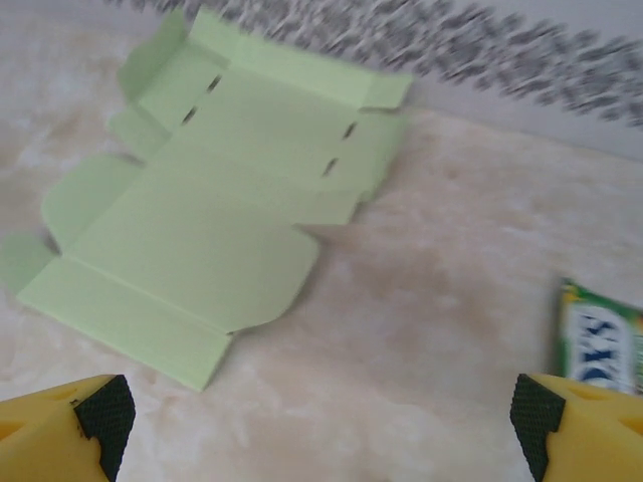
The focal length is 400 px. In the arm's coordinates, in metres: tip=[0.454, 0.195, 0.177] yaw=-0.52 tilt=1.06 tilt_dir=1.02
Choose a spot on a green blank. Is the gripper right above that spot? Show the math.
Green blank: at (210, 200)
Where the gripper would land: (307, 468)
Error right in the picture: about -0.083 m
Error up in the picture: about 0.192 m
Picture right, in the arm's axes = (cos(yaw), sin(yaw)) = (cos(-0.52), sin(-0.52)) = (0.868, -0.497)
Picture up, in the arm's axes = (-sin(yaw), cos(yaw)) = (0.497, 0.868)
Move = error right * picture right + error up * picture up = -0.083 * (0.868, -0.497) + 0.192 * (0.497, 0.868) = (0.023, 0.208) m
Goal = tip + move = (0.454, 0.195) + (0.023, 0.208) = (0.477, 0.403) m
Distance to move = sqrt(0.023^2 + 0.208^2) = 0.209 m
Lined up (within 0.02 m)? 0.209 >= 0.02, so no
